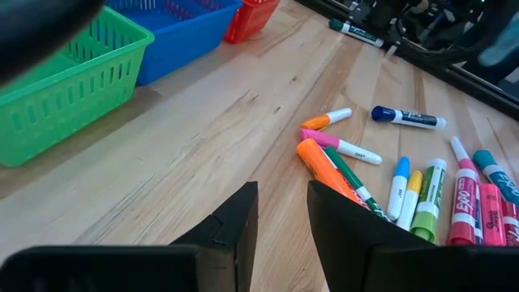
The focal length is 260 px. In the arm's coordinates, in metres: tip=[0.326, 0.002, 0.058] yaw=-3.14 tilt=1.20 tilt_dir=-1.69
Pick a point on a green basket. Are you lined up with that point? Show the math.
Green basket: pixel (78, 85)
Spot straight below the gripper: (243, 262)
Gap right in the image ≈ -0.110 m
Gap up in the image ≈ 0.059 m
Image right, in the arm's axes = (cos(yaw), sin(yaw)) = (cos(-3.14), sin(-3.14)) = (-1.000, -0.002)
Image up, in the arm's axes = (-sin(yaw), cos(yaw)) = (0.002, -1.000)
Move = gap right × image right + gap up × image up = -0.110 × (-1.000, -0.002) + 0.059 × (0.002, -1.000) = (0.110, -0.059) m
New position = tip + move = (0.326, 0.002) + (0.110, -0.059) = (0.436, -0.057) m
Distance to move = √(0.110² + (-0.059)²) = 0.125 m
Lined up (within 0.02 m)? 0.125 ≥ 0.02, so no
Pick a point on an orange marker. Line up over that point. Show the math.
Orange marker: pixel (310, 152)
Spot straight below the gripper: (243, 262)
Gap right in the image ≈ 0.049 m
Gap up in the image ≈ 0.093 m
Image right, in the arm's axes = (cos(yaw), sin(yaw)) = (cos(-3.14), sin(-3.14)) = (-1.000, -0.002)
Image up, in the arm's axes = (-sin(yaw), cos(yaw)) = (0.002, -1.000)
Move = gap right × image right + gap up × image up = 0.049 × (-1.000, -0.002) + 0.093 × (0.002, -1.000) = (-0.049, -0.093) m
New position = tip + move = (0.326, 0.002) + (-0.049, -0.093) = (0.277, -0.091) m
Distance to move = √((-0.049)² + (-0.093)²) = 0.105 m
Already lined up (within 0.02 m)? 0.105 ≥ 0.02, so no
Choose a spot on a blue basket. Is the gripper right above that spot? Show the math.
Blue basket: pixel (186, 23)
Spot straight below the gripper: (243, 262)
Gap right in the image ≈ -0.074 m
Gap up in the image ≈ 0.157 m
Image right, in the arm's axes = (cos(yaw), sin(yaw)) = (cos(-3.14), sin(-3.14)) = (-1.000, -0.002)
Image up, in the arm's axes = (-sin(yaw), cos(yaw)) = (0.002, -1.000)
Move = gap right × image right + gap up × image up = -0.074 × (-1.000, -0.002) + 0.157 × (0.002, -1.000) = (0.074, -0.157) m
New position = tip + move = (0.326, 0.002) + (0.074, -0.157) = (0.400, -0.155) m
Distance to move = √(0.074² + (-0.157)²) = 0.174 m
Lined up (within 0.02 m)? 0.174 ≥ 0.02, so no
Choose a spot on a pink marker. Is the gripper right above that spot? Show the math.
Pink marker: pixel (327, 140)
Spot straight below the gripper: (243, 262)
Gap right in the image ≈ 0.070 m
Gap up in the image ≈ 0.119 m
Image right, in the arm's axes = (cos(yaw), sin(yaw)) = (cos(-3.14), sin(-3.14)) = (-1.000, -0.002)
Image up, in the arm's axes = (-sin(yaw), cos(yaw)) = (0.002, -1.000)
Move = gap right × image right + gap up × image up = 0.070 × (-1.000, -0.002) + 0.119 × (0.002, -1.000) = (-0.070, -0.119) m
New position = tip + move = (0.326, 0.002) + (-0.070, -0.119) = (0.256, -0.117) m
Distance to move = √((-0.070)² + (-0.119)²) = 0.138 m
Lined up (within 0.02 m)? 0.138 ≥ 0.02, so no
